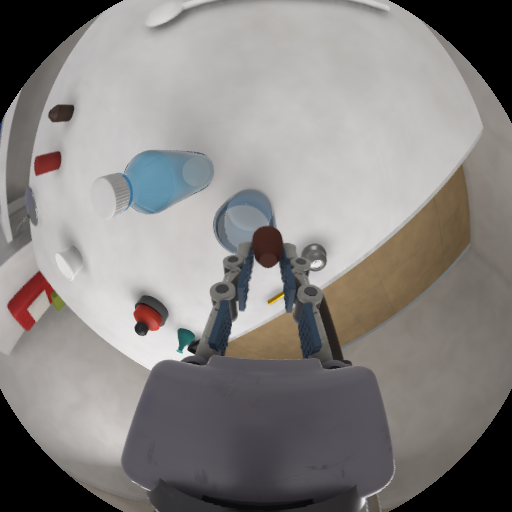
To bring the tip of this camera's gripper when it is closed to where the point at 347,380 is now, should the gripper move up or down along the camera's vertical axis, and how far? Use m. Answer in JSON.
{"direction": "down", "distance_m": 0.030}

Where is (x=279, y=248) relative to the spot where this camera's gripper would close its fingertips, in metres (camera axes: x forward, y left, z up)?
(-0.017, -0.008, 0.012)

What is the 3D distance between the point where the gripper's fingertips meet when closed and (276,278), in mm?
210

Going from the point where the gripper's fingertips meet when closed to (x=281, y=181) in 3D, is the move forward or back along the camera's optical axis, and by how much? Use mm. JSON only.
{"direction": "forward", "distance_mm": 110}

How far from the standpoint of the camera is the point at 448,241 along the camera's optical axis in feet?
3.559

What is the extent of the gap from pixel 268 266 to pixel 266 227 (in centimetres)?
3.5

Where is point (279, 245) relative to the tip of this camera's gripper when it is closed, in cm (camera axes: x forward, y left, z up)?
(-1.4, -0.8, 1.5)

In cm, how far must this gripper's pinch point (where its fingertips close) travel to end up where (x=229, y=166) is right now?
18.4

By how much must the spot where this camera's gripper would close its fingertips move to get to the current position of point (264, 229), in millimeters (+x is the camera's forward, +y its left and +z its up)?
(-4, 2, 28)

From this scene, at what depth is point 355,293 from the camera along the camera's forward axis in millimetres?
1476

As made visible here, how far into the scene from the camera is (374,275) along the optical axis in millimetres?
1359

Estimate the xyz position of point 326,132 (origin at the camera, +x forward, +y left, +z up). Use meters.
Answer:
(0.203, -0.107, 0.188)

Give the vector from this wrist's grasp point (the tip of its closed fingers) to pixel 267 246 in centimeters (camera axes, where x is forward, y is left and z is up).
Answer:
(-2.0, 0.1, 1.4)

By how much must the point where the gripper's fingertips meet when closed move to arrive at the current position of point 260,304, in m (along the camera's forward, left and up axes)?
(0.245, -0.002, -0.103)

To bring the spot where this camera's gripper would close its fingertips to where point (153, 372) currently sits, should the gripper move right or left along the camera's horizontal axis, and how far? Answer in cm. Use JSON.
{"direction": "left", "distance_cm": 4.1}

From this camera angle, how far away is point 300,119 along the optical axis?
0.197 metres

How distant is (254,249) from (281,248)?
0.020m

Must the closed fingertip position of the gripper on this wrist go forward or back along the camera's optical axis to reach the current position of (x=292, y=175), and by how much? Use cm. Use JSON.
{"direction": "forward", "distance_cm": 10.4}

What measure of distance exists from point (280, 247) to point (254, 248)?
0.019 metres

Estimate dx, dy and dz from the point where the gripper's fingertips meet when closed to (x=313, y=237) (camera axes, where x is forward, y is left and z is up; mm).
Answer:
(155, -93, 40)
